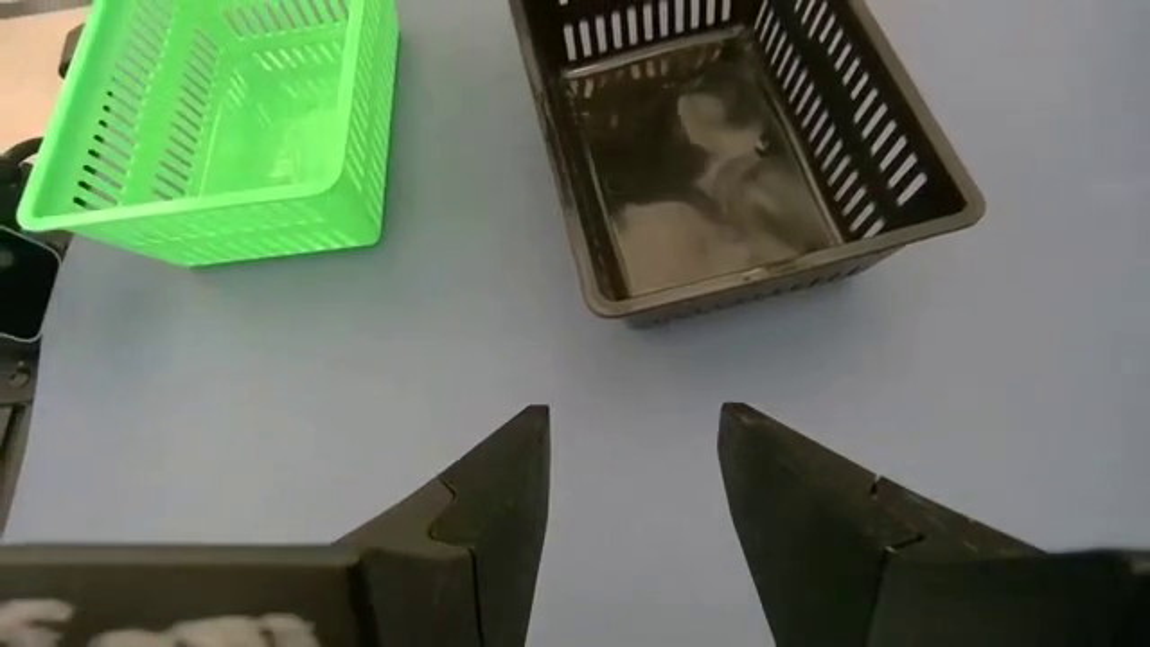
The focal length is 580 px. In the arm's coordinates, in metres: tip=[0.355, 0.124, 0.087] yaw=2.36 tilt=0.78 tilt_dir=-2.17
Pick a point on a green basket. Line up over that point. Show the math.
Green basket: pixel (227, 117)
Going straight down, the gripper lands at: (657, 484)
Gap right in the picture ≈ -0.180 m
Gap up in the picture ≈ 0.160 m
Picture right, in the arm's axes = (cos(yaw), sin(yaw)) = (cos(2.36), sin(2.36)) = (-0.710, 0.704)
Picture up, in the arm's axes = (-sin(yaw), cos(yaw)) = (-0.704, -0.710)
Move = gap right · picture right + gap up · picture up = -0.180 · (-0.710, 0.704) + 0.160 · (-0.704, -0.710) = (0.015, -0.240) m
Target = tip + move = (0.355, 0.124) + (0.015, -0.240) = (0.370, -0.116) m
Distance to move = √(0.015² + (-0.240)²) = 0.240 m
Lined up to begin with (within 0.02 m)? 0.240 ≥ 0.02, so no
